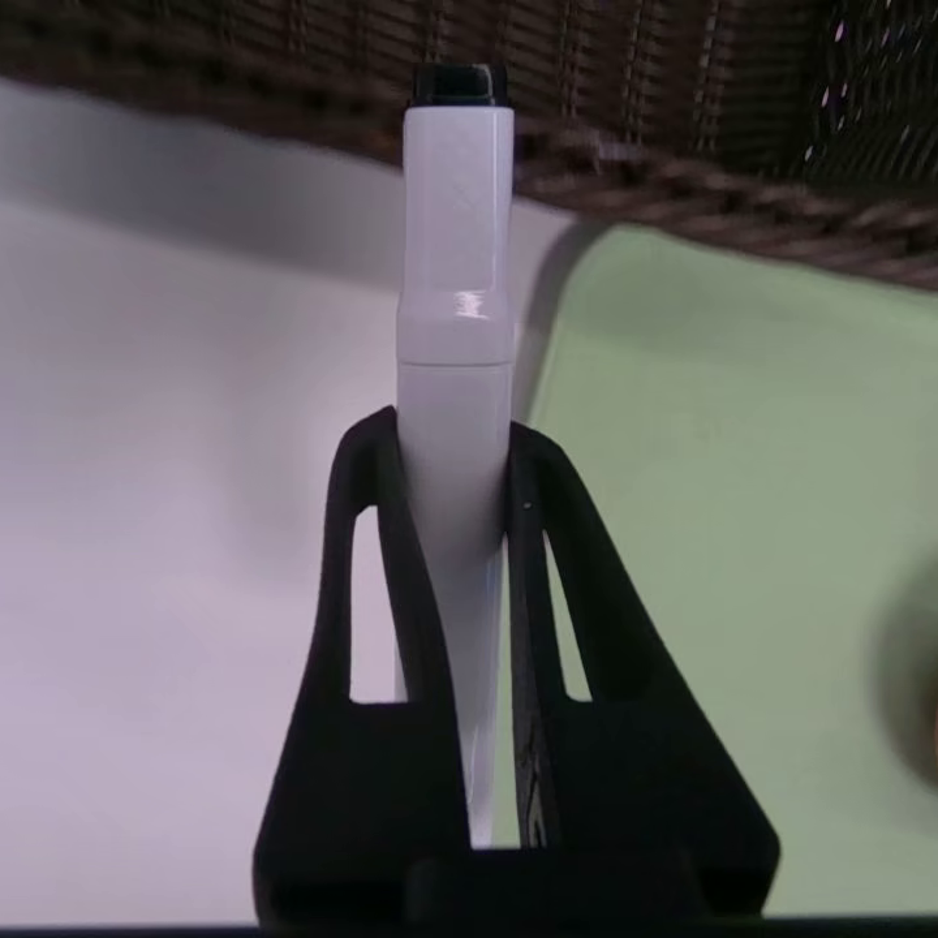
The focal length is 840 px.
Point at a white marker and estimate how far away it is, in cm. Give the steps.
Pixel: (452, 390)
Opposite edges: (402, 451), (507, 453)
Apparent size = sqrt((507 - 402)**2 + (453 - 451)**2) = 105 px
Real size ~ 1.5 cm
Distance = focal length * real size / apparent size = 840 * 1.5 / 105 = 12.0 cm
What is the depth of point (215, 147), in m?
0.269
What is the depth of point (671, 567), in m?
0.269
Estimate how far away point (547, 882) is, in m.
0.061
